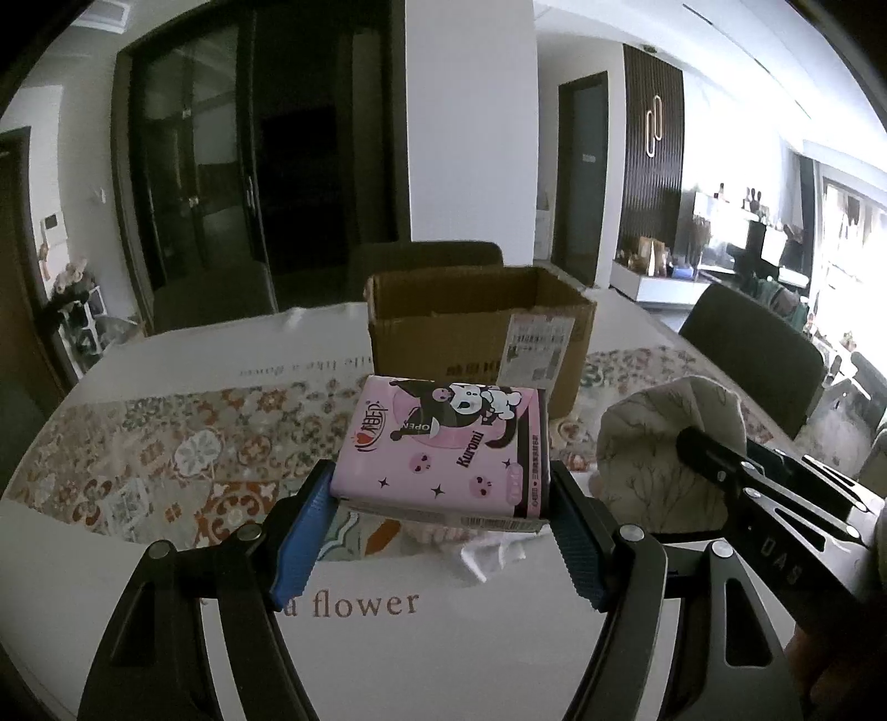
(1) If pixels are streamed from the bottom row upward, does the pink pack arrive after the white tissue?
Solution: Yes.
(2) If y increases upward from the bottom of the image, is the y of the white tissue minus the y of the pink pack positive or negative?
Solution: Negative.
